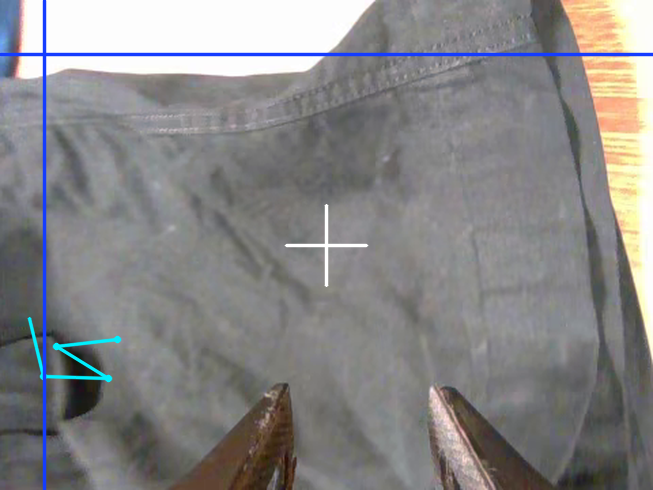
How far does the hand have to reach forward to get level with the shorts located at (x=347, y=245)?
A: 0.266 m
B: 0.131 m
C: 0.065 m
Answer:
B
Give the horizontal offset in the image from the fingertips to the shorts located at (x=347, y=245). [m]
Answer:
0.013 m left
